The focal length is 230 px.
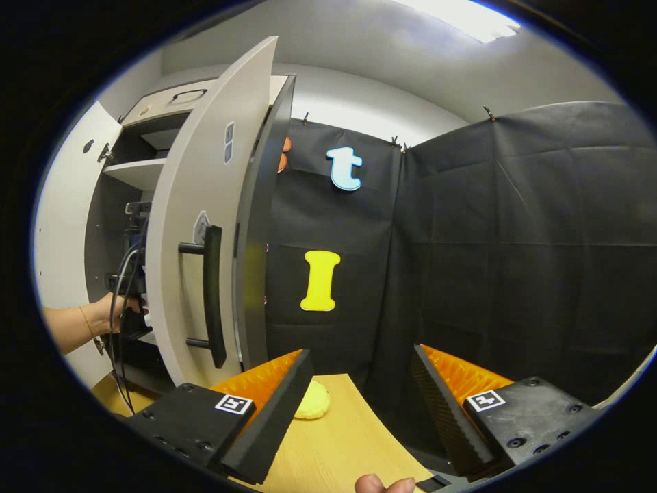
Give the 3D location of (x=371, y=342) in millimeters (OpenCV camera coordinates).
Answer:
(237, 644, 1157)

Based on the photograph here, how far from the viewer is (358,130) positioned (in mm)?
1262

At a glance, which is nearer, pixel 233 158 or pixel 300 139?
pixel 233 158

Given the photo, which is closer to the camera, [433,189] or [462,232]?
[462,232]

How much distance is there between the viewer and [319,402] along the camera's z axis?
51.5 centimetres

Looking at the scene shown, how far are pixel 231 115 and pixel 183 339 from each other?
0.275m

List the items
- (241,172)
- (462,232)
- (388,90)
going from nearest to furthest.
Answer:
(241,172)
(462,232)
(388,90)

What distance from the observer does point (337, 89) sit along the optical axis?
4.381ft

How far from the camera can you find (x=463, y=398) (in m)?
0.059

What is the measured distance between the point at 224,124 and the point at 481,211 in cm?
86.1

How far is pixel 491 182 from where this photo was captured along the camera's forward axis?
2.111 ft

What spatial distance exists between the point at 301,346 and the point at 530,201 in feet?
4.036

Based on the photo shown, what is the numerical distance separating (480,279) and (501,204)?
32.7 cm

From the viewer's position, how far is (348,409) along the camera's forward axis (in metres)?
0.533

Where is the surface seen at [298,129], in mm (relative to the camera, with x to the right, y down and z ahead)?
(-188, -734, 1058)

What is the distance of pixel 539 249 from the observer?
44.4cm

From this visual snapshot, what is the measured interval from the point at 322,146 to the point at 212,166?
1037 millimetres

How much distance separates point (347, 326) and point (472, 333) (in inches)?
25.94

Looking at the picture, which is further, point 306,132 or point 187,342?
point 306,132

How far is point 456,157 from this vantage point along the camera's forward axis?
0.833m

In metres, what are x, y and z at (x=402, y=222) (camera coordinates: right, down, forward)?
(0.405, -0.154, 1.143)

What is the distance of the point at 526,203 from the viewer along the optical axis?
1.639 ft

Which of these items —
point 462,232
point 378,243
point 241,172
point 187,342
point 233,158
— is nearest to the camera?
point 187,342
